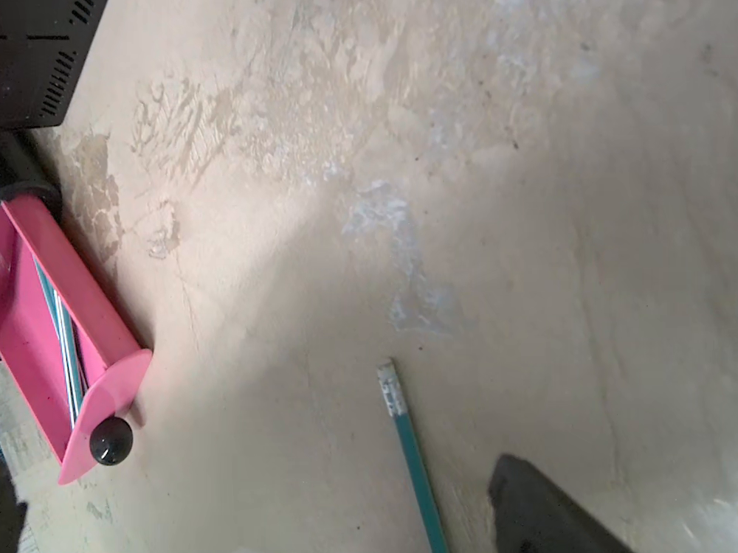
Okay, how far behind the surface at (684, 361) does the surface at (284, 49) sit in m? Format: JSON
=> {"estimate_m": 0.036}
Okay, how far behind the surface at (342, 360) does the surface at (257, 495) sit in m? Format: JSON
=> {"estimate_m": 0.070}
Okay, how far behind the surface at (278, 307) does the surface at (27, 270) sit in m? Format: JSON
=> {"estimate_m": 0.148}
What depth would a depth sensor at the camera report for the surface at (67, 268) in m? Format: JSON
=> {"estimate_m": 0.313}
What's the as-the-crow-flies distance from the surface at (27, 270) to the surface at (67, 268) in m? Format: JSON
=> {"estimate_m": 0.117}
